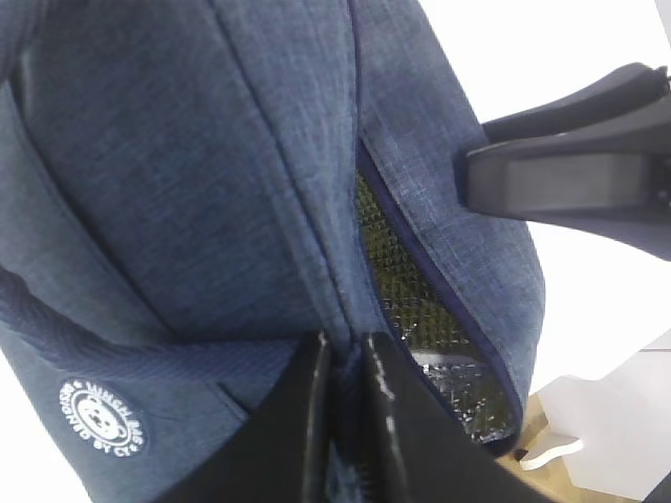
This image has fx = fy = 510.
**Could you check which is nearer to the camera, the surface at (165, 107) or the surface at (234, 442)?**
the surface at (234, 442)

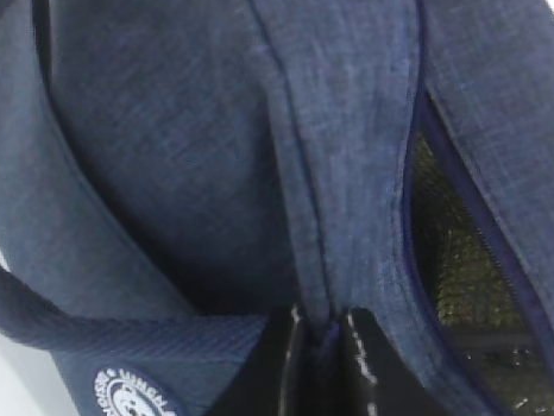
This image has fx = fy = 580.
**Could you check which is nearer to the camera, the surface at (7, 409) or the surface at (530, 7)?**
the surface at (530, 7)

